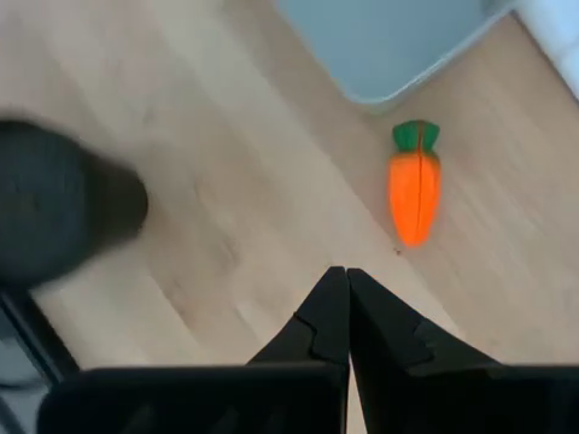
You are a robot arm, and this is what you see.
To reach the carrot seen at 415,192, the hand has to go right.
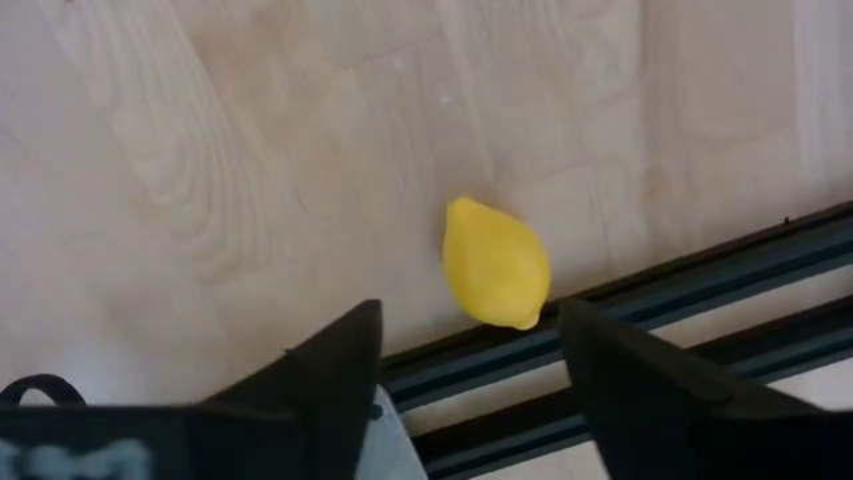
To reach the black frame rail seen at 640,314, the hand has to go right.
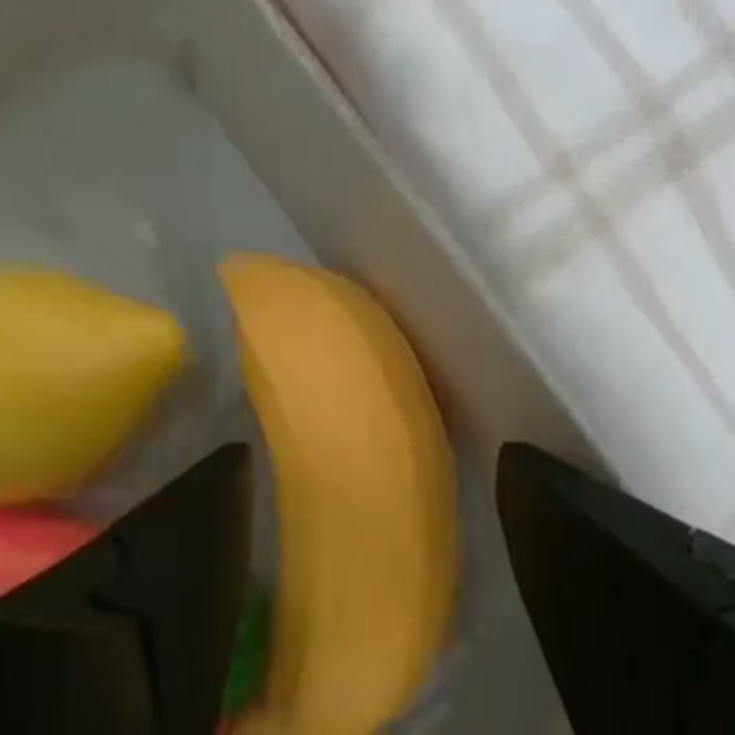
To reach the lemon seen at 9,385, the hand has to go left.
